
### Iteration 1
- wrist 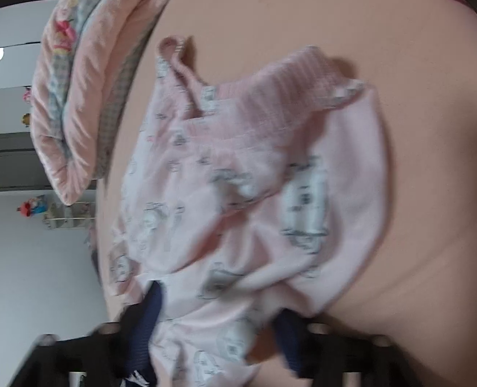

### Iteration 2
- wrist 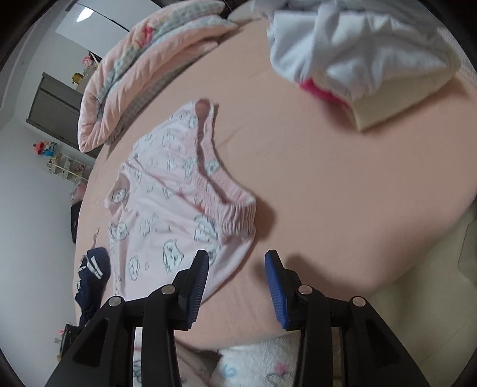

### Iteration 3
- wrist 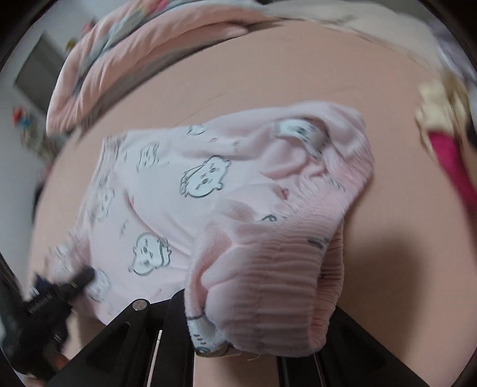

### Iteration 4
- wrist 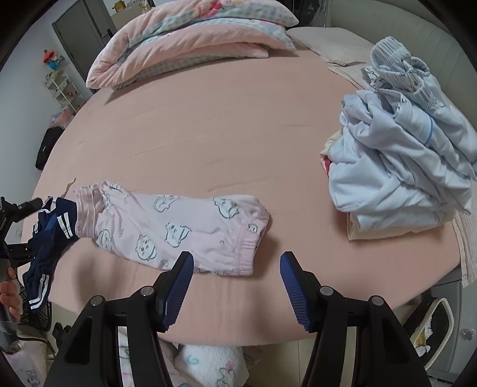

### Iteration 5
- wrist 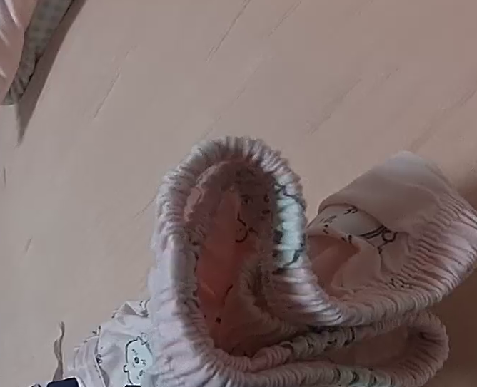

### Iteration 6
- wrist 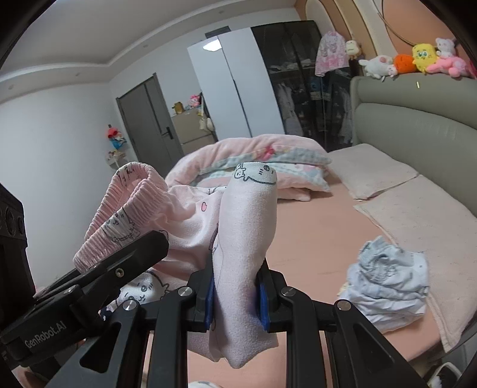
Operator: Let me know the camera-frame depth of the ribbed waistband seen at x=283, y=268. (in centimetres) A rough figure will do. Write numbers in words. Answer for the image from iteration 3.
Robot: Five centimetres
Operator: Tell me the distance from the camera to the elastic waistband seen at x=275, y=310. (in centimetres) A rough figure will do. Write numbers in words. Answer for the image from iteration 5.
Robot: Nine centimetres
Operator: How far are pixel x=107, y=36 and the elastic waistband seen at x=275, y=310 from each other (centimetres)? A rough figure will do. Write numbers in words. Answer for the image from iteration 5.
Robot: Fifty-three centimetres
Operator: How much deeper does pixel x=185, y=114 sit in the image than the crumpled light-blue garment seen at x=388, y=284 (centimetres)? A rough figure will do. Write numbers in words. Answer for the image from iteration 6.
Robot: One hundred seventy-five centimetres
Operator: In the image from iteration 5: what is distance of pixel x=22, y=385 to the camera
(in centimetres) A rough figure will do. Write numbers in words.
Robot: Sixty-eight centimetres
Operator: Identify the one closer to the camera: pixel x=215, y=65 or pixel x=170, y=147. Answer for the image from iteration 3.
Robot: Pixel x=170, y=147
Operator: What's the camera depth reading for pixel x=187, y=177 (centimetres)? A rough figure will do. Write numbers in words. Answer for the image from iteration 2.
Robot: Twenty-three centimetres
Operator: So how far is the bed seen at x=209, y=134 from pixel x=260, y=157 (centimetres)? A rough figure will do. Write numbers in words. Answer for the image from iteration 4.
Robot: Twelve centimetres
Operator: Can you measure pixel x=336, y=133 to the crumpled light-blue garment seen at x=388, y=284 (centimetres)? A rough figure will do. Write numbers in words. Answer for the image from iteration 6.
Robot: Two hundred four centimetres
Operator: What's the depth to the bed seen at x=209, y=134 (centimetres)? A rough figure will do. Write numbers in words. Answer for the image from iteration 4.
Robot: Thirty-three centimetres
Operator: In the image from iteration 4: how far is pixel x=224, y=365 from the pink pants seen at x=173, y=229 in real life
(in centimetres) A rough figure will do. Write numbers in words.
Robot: Nineteen centimetres
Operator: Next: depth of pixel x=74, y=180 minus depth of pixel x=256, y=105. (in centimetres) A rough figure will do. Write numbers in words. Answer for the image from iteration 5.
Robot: Twenty-six centimetres
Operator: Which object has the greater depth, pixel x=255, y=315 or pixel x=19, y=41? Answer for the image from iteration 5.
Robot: Pixel x=19, y=41
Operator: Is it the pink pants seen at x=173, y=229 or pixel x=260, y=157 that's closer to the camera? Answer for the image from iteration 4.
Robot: The pink pants seen at x=173, y=229
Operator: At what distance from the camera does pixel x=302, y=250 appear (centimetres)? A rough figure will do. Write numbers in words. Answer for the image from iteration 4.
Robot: Twenty-one centimetres
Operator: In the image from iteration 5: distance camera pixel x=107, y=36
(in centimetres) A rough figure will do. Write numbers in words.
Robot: Fifty-three centimetres
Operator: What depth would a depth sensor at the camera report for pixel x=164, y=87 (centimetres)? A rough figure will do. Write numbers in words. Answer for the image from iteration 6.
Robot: Two hundred eight centimetres
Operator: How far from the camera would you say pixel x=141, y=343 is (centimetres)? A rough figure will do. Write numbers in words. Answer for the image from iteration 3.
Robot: Five centimetres
